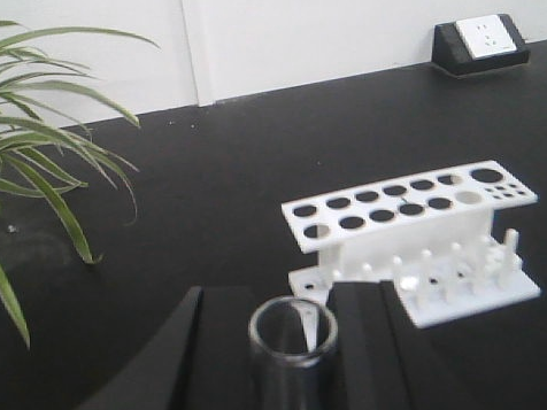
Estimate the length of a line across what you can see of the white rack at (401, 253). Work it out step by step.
Physical span ≈ 21.5 cm
Edges: (289, 275), (515, 231)
Span in pixels = √((515 − 289)² + (275 − 231)²) = 230 px
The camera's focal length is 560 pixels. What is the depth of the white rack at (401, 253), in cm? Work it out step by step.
Depth = focal length × physical span / span in pixels = 560 × 21.5 / 230 = 52.3 cm
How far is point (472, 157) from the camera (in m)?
0.760
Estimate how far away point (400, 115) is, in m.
0.886
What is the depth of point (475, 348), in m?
0.482
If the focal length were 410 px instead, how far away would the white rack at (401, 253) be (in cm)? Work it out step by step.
Depth = focal length × physical span / span in pixels = 410 × 21.5 / 230 = 38.3 cm
